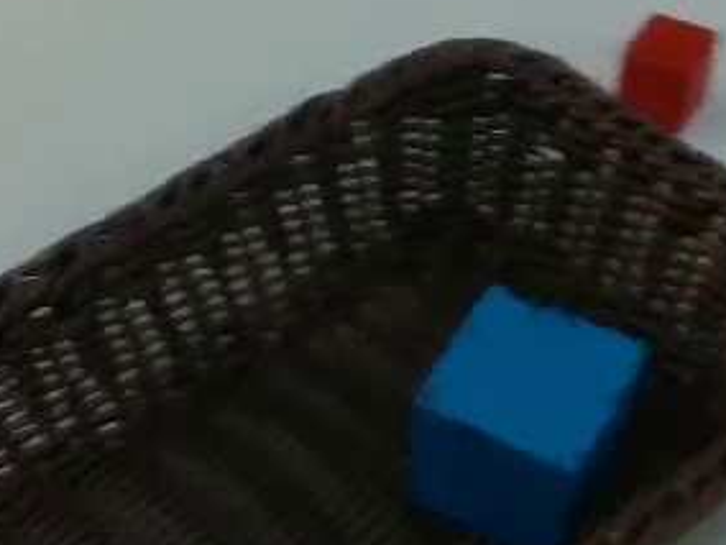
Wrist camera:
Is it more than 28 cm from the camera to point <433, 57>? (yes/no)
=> yes
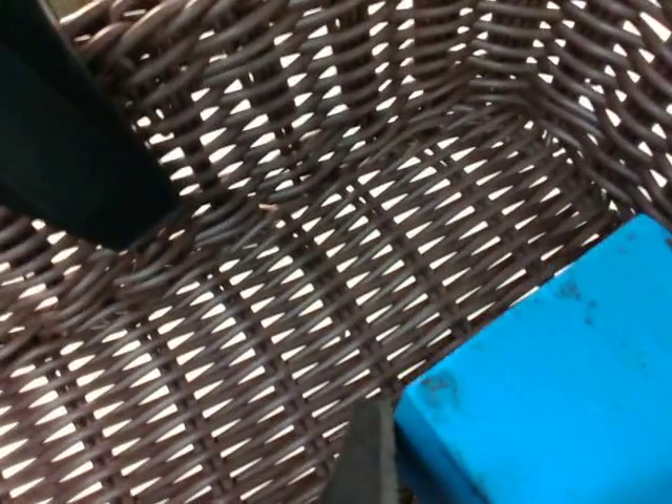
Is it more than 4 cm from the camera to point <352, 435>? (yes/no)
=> yes
